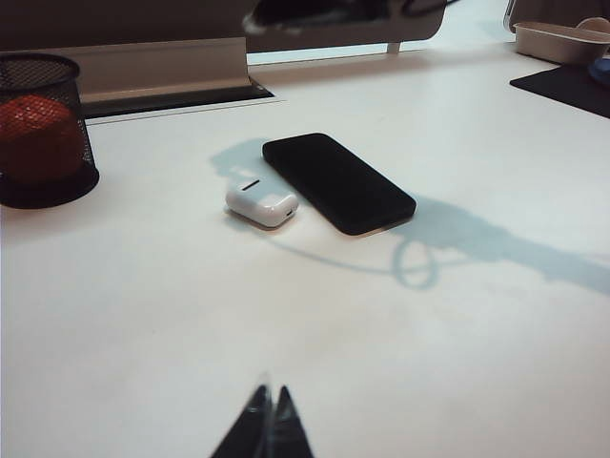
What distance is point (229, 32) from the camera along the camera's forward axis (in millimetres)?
635

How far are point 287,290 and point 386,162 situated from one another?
222mm

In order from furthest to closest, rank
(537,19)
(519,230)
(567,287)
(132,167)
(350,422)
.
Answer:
(537,19), (132,167), (519,230), (567,287), (350,422)

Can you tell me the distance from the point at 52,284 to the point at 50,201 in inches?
3.89

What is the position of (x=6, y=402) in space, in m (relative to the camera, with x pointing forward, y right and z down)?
(0.218, -0.155, 0.087)

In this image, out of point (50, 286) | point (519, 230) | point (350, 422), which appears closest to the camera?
point (350, 422)

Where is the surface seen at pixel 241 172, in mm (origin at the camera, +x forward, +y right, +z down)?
(423, -70, -57)

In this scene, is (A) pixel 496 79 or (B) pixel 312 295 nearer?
(B) pixel 312 295

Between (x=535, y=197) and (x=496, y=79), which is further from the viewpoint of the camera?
(x=496, y=79)

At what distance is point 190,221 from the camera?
13.84 inches

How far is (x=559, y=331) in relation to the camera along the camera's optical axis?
0.285 meters

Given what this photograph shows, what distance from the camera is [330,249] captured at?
0.336 meters

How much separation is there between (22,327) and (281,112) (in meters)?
0.385

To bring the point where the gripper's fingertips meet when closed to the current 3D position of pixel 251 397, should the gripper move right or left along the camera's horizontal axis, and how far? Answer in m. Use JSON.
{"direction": "left", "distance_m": 0.024}

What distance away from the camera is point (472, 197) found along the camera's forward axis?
414 mm

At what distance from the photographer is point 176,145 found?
1.500 feet

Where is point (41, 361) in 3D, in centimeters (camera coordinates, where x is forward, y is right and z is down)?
(23.9, -14.9, 7.2)

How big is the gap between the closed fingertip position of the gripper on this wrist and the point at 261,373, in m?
0.155

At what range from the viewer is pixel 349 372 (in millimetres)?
247

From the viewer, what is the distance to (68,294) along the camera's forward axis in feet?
0.917

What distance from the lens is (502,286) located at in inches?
12.44

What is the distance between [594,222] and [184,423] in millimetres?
380

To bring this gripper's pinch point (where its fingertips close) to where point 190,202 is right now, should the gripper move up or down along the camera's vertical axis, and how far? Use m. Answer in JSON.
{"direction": "up", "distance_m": 0.062}

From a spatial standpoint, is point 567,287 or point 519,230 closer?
point 567,287

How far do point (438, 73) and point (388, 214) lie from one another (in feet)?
1.560

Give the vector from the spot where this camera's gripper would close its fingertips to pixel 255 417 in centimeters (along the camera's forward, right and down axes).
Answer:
(-1.0, -0.2, -0.1)

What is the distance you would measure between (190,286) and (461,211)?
0.247 m
